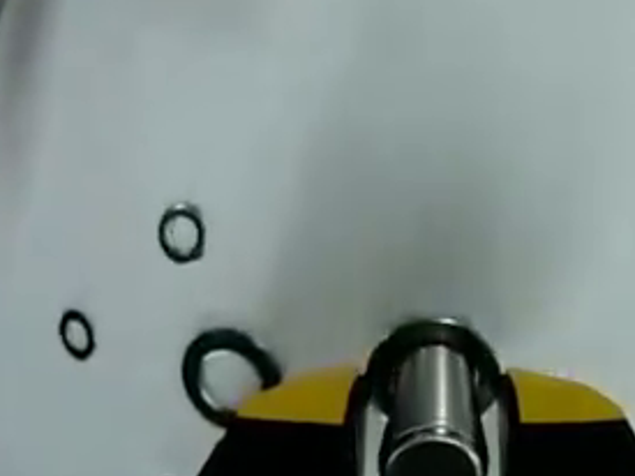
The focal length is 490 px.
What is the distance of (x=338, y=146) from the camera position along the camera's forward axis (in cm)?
14.4

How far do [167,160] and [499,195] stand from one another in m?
0.107

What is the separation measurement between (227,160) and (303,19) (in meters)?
0.051

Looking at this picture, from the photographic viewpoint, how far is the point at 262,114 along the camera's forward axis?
5.89 inches

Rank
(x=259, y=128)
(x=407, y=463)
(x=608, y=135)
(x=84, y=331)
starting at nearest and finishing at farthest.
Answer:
(x=407, y=463), (x=608, y=135), (x=259, y=128), (x=84, y=331)

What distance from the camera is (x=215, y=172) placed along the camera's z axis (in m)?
0.154

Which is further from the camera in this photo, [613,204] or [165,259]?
[165,259]

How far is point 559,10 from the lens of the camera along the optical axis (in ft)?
0.410

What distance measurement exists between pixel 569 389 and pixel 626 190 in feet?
0.230

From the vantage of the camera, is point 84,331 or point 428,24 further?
point 84,331

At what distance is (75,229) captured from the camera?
6.71 inches

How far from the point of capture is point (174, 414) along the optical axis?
0.165m

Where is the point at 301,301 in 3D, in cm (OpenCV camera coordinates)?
(-0.5, 2.0, 15.0)

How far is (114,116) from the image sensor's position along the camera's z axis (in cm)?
16.4

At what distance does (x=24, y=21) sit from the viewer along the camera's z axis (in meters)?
0.176

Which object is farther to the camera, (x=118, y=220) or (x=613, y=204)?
(x=118, y=220)

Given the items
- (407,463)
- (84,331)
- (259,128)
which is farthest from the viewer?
(84,331)

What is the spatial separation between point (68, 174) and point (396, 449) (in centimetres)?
15.3

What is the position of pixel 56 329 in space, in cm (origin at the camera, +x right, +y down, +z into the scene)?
(-10.6, 4.0, 17.6)

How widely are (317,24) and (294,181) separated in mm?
50

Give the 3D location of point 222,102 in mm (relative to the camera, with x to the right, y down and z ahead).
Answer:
(-32, -42, 153)

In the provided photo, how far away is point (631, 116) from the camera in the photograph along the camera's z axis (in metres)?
0.122

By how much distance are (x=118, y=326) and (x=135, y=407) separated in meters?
0.031
